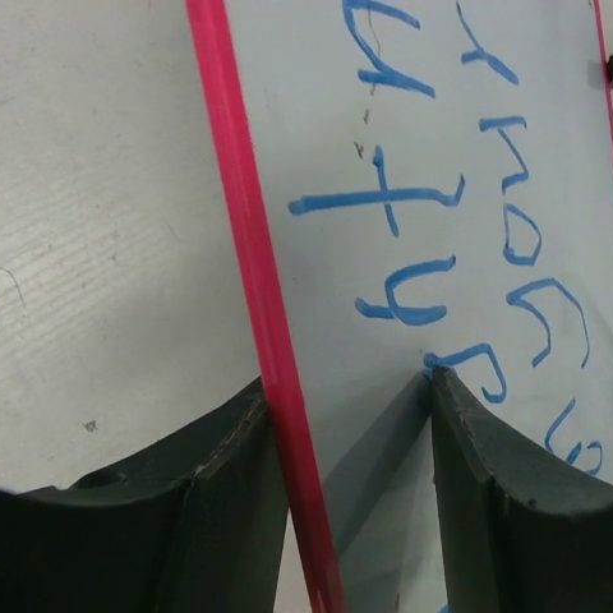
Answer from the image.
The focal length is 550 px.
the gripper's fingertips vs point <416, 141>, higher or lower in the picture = lower
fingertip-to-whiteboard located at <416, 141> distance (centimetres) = 7
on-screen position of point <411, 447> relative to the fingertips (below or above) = below
